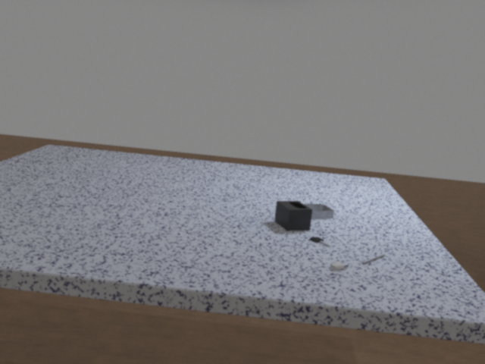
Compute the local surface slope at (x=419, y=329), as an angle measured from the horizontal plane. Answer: 90 degrees.
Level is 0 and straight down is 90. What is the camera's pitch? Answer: 13 degrees.
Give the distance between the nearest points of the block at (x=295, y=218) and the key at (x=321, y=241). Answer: 1.8 inches.
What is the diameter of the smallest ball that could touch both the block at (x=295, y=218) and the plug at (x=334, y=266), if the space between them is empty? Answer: 6.7 inches.
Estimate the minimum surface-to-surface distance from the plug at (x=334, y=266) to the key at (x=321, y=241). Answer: 3.3 inches.
